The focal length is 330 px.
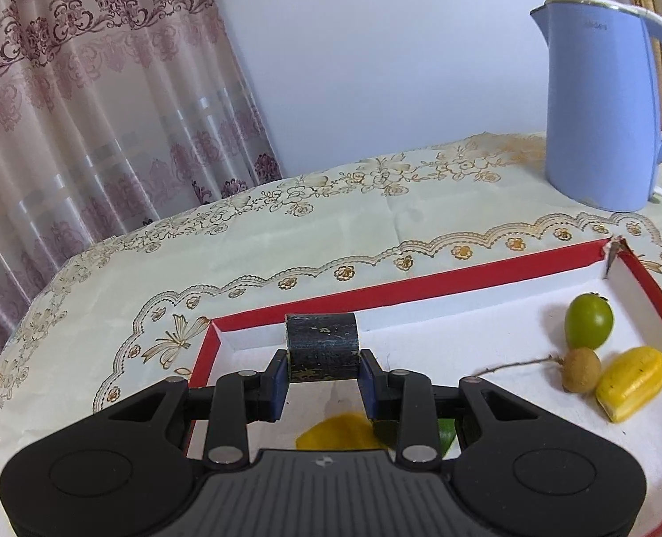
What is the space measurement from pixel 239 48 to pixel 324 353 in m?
1.219

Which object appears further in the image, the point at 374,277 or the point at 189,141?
the point at 189,141

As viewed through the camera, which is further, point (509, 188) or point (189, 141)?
point (189, 141)

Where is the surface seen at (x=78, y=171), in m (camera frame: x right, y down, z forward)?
(-0.670, -0.266, 0.669)

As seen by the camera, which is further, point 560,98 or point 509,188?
point 509,188

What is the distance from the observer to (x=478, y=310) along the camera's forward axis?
215mm

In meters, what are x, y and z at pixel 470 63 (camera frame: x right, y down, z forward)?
(0.435, -0.639, 0.821)

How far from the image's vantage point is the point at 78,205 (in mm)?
667

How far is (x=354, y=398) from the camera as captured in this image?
190mm

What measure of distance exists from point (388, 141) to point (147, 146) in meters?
0.774

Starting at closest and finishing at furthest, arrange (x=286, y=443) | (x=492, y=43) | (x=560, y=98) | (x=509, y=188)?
(x=286, y=443)
(x=560, y=98)
(x=509, y=188)
(x=492, y=43)

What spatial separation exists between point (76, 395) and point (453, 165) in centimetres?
53.1

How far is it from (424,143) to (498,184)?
2.512 ft

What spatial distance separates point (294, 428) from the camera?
18.4 cm

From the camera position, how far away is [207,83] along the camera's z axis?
0.968 meters

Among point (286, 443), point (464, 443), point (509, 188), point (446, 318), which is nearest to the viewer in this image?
point (464, 443)

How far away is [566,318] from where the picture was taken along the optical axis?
167 mm

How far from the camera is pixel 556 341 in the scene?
0.579 ft

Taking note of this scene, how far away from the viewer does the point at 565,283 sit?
0.202m

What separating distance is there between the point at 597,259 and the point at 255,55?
118.2 centimetres

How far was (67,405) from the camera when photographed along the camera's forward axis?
0.784ft

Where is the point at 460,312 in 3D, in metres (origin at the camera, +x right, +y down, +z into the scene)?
(0.090, 0.030, 0.218)

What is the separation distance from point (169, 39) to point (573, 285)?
118.8cm
